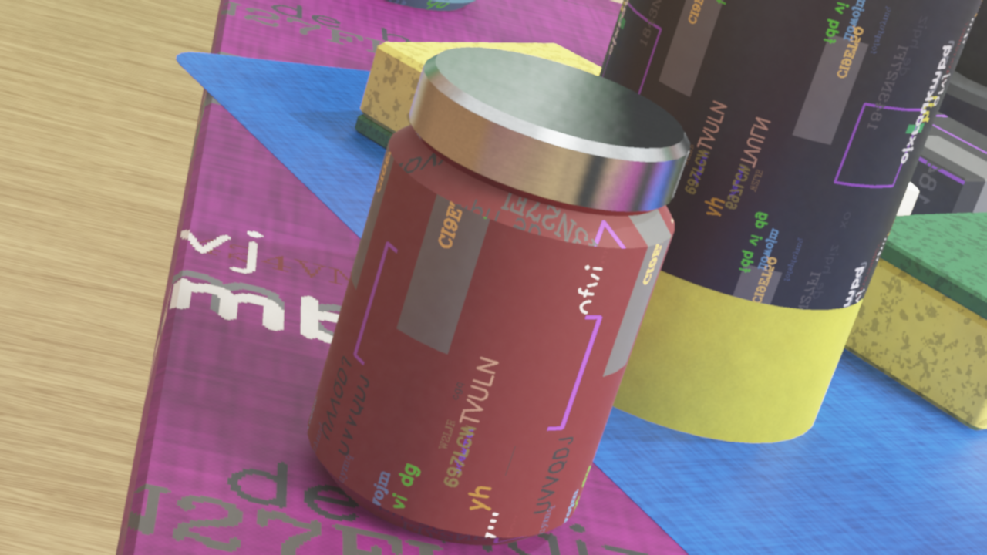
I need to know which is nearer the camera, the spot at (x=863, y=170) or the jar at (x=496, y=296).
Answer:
the jar at (x=496, y=296)
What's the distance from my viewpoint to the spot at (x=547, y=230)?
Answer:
37.3 cm
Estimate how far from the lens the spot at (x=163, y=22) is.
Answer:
337.6 cm
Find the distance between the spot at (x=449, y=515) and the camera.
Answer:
39.5 cm
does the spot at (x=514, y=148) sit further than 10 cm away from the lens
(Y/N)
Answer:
Y
